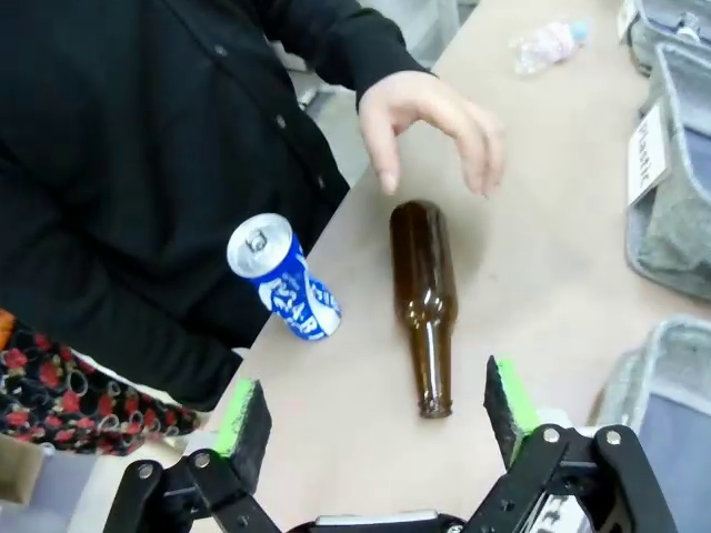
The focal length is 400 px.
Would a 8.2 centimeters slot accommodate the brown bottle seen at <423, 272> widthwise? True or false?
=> true
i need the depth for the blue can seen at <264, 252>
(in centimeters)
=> approximately 27.4 centimeters
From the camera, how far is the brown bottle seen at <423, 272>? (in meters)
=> approximately 0.322 meters
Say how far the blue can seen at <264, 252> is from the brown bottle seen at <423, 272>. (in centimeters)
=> approximately 12.8 centimeters
